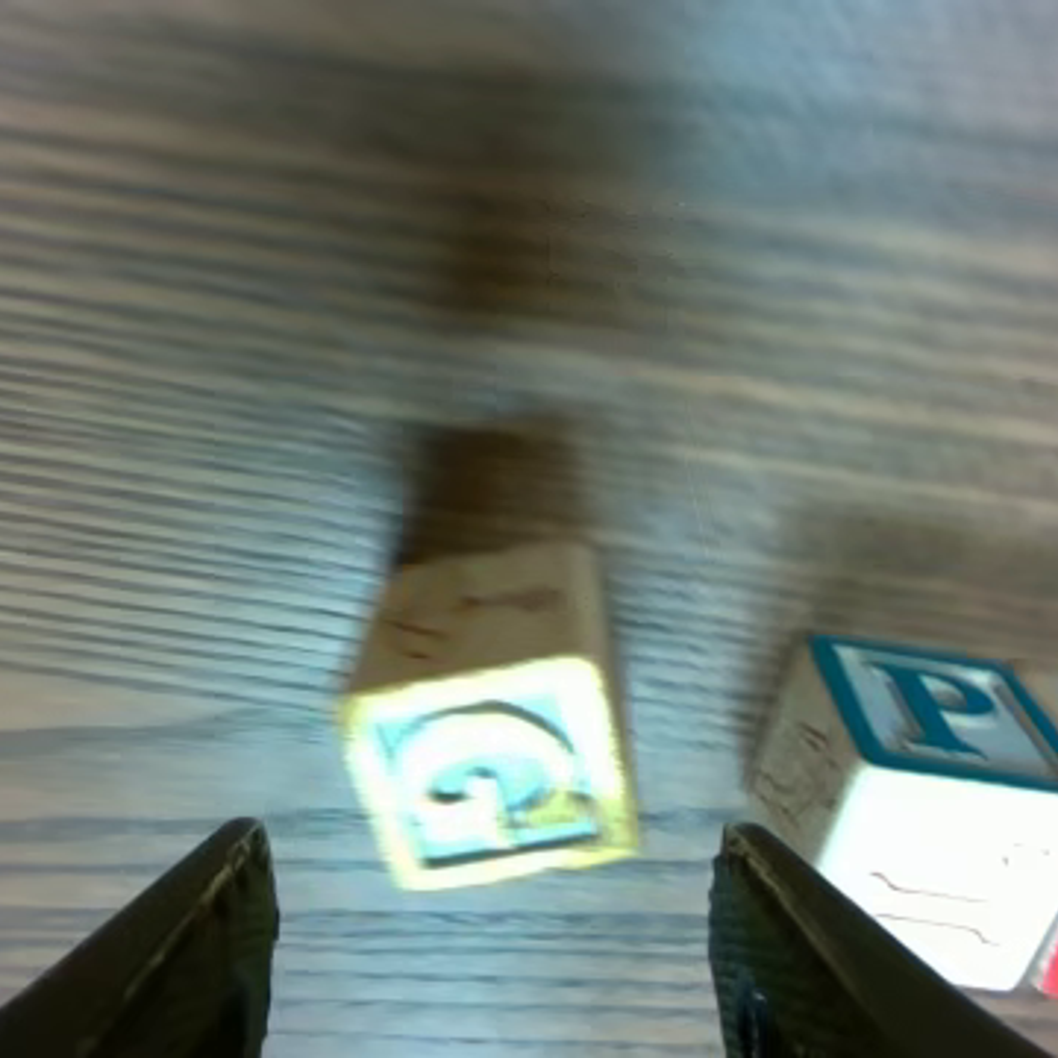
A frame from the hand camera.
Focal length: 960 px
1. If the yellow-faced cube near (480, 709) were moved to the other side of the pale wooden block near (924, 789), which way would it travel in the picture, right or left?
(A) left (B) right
B
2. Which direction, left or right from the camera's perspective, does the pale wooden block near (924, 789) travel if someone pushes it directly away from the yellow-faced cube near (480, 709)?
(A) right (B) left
A
